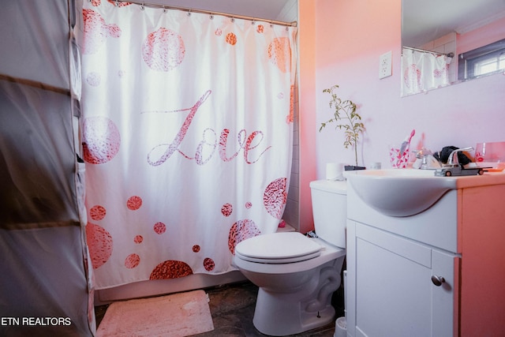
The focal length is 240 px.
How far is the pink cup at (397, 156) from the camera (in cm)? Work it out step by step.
Edges: (399, 146), (399, 168)
Actual size parallel to the image plane ~ 10.8 cm
Size in the image = 168 - 146 = 22 px
Distance = focal length * actual size / size in the image = 240 * 10.8 / 22 = 117.8 cm
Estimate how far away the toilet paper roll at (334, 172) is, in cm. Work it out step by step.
Edges: (325, 171), (343, 171)
Actual size parallel to the image plane ~ 10.5 cm
Size in the image = 343 - 325 = 18 px
Distance = focal length * actual size / size in the image = 240 * 10.5 / 18 = 140.0 cm
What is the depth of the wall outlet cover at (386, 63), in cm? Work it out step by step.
Edges: (385, 53), (385, 78)
Actual size parallel to the image plane ~ 13.0 cm
Size in the image = 78 - 53 = 25 px
Distance = focal length * actual size / size in the image = 240 * 13.0 / 25 = 124.8 cm
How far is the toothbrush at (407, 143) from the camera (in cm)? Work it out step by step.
Edges: (414, 129), (399, 156)
Actual size parallel to the image plane ~ 14.1 cm
Size in the image = sqrt((414 - 399)**2 + (156 - 129)**2) = 31 px
Distance = focal length * actual size / size in the image = 240 * 14.1 / 31 = 109.2 cm
